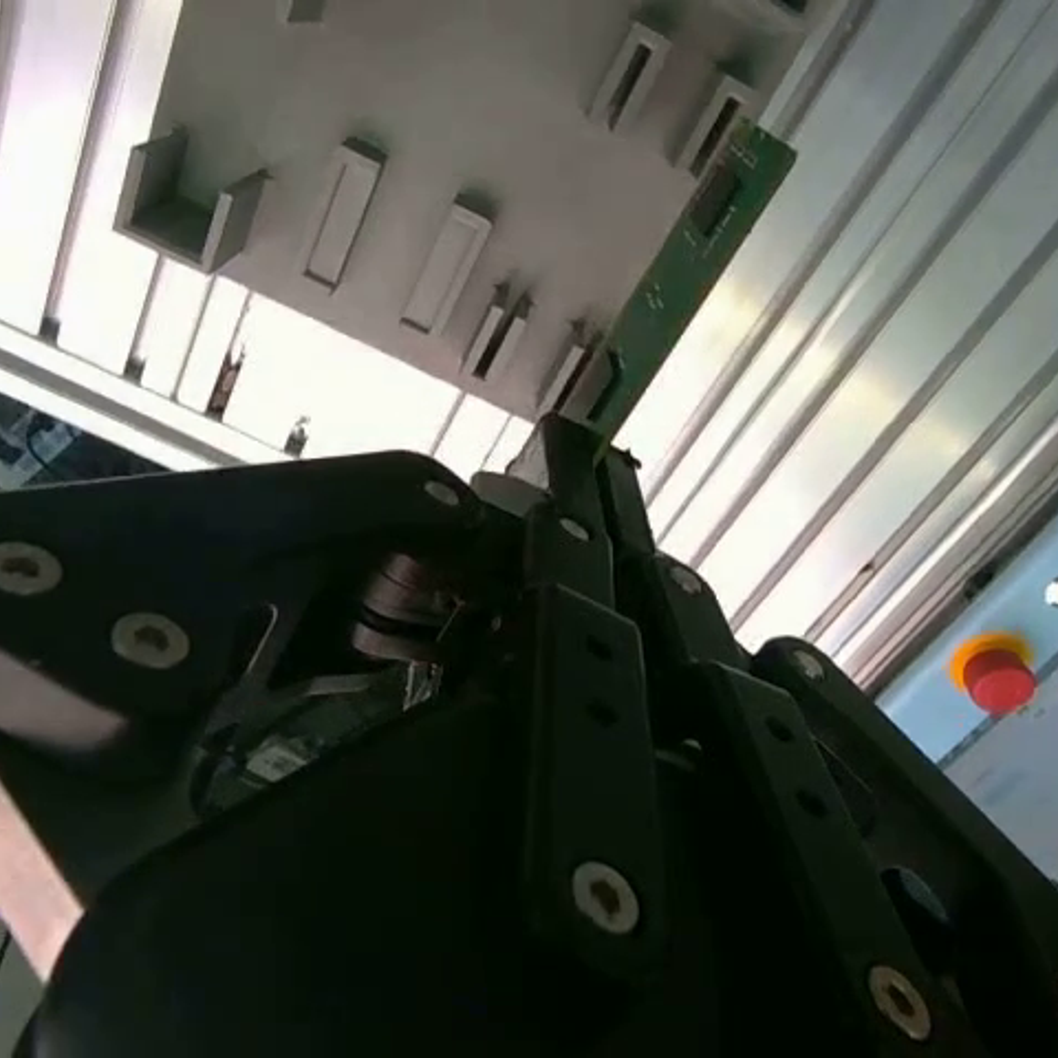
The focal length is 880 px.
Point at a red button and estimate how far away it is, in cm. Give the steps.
Location: (999, 684)
Endpoints: (974, 656), (1022, 705)
Size in pixels = √((1022 − 974)² + (705 − 656)²) = 69 px
Real size ≈ 3.1 cm
Depth = focal length × real size / size in pixels = 880 × 3.1 / 69 = 39.5 cm
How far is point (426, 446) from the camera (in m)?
0.411
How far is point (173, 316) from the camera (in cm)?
38.3
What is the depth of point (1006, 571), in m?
0.399
